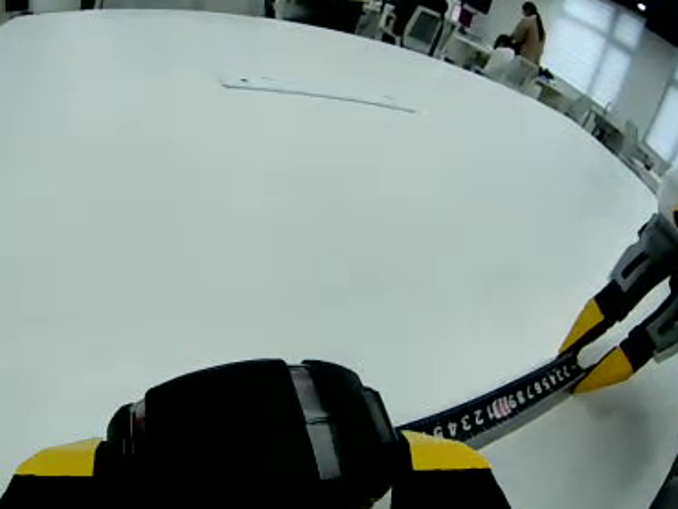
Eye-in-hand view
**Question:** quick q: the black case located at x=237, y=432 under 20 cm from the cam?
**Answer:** Yes

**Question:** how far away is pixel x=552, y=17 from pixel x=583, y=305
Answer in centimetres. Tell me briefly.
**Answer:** Best guess: 685.1 cm.

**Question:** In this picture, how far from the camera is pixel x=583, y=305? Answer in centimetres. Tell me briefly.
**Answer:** 31.1 cm, roughly.

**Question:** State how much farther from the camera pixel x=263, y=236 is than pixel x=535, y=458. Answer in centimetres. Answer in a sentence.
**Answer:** The gap is 6.4 cm.

